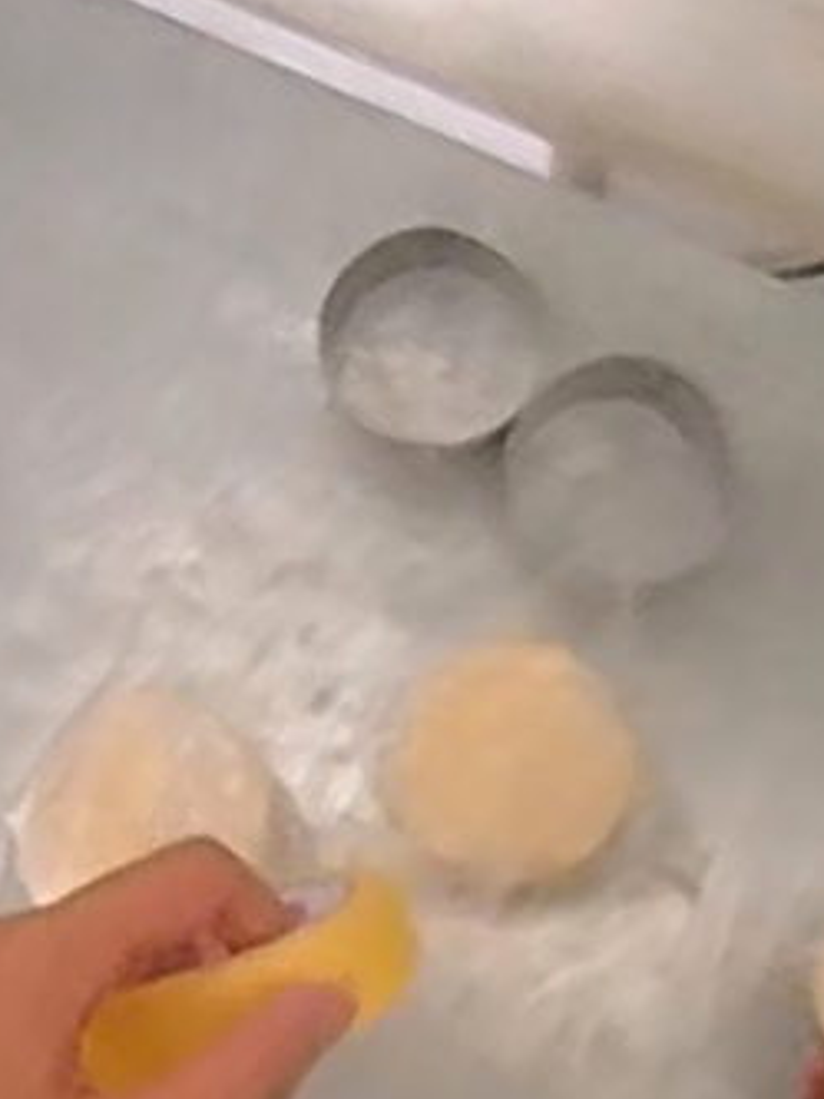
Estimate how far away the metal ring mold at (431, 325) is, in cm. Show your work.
Opposite edges: (316, 338), (548, 338)
Physical span ≈ 8.7 cm
Apparent span = 548 - 316 = 232 px
Focal length ≈ 1870 px
Distance from the camera = focal length * physical span / apparent span = 1870 * 8.7 / 232 = 70.1 cm
